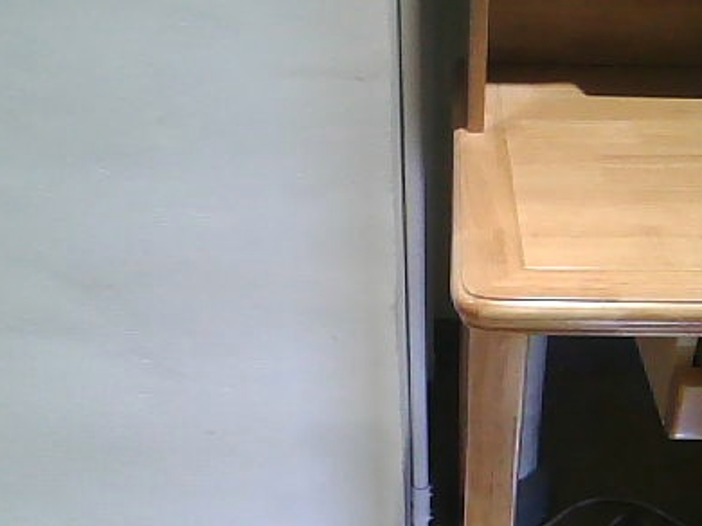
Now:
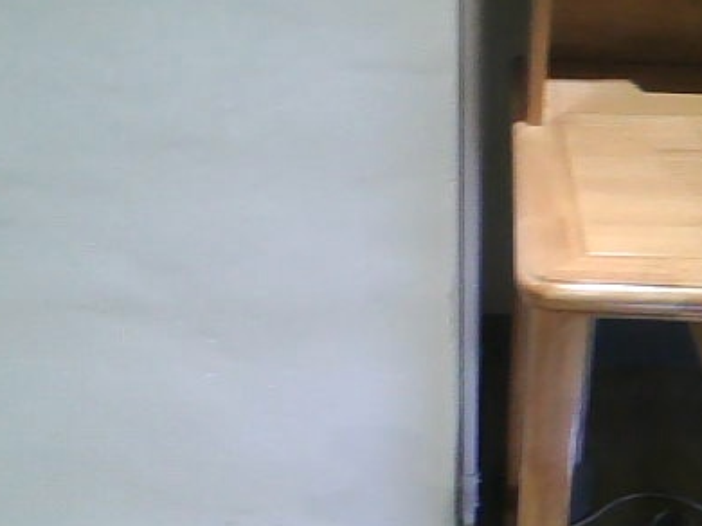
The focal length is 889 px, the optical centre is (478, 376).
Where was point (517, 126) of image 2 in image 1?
[457, 134]
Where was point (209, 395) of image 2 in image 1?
[144, 415]
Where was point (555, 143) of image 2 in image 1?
[495, 151]
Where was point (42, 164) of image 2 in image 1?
out of view
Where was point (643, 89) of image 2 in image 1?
[586, 93]
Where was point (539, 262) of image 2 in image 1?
[475, 278]
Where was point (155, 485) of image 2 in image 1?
[90, 510]
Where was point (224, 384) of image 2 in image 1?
[159, 404]
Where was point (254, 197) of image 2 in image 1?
[183, 209]
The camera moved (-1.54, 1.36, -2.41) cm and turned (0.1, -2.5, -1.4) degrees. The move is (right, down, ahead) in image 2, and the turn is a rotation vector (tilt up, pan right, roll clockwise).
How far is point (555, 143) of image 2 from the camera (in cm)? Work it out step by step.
Match in image 1: (495, 151)
Lens distortion: small
Corrected for the turn = (495, 151) rotated by (-0.1, 2.5, 1.4) degrees = (539, 153)
Disparity in x = 539 - 555 = -16 px
Pixels from centre = 539 - 478 = 61 px
Depth = (focal length * move right - pixels from centre * move ahead) / disparity = (889 * (-1.54) - 61 * (-2.41)) / (-16) = (-1369.06 - (-147.01)) / (-16) = -1222.05 / (-16) = 76.4 cm
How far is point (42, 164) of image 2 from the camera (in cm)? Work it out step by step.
Match in image 1: out of view, so can't triangulate
Estimated depth ≈ 83.1 cm
